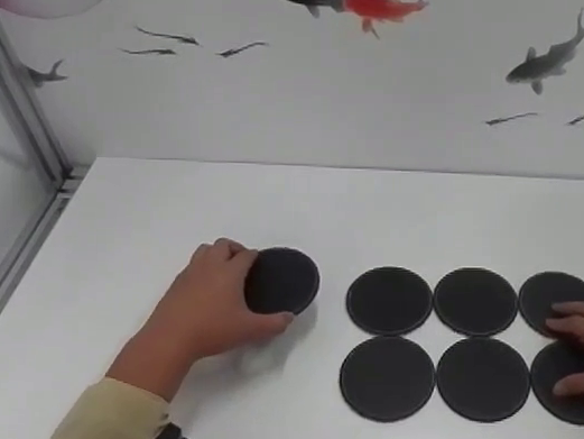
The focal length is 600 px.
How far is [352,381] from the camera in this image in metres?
0.679

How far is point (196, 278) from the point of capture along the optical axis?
2.184ft

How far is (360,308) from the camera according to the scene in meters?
0.749

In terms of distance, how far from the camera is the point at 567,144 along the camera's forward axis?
2.794ft

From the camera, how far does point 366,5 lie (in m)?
0.785

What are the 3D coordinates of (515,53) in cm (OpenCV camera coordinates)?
(30.1, -22.9, 77.9)

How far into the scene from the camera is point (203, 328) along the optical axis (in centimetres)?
61.9

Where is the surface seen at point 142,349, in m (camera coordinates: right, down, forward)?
(-0.134, 0.122, 0.601)

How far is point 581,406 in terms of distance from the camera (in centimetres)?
60.7

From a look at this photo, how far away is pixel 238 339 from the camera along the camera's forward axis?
25.17 inches

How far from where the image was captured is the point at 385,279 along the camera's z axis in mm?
778
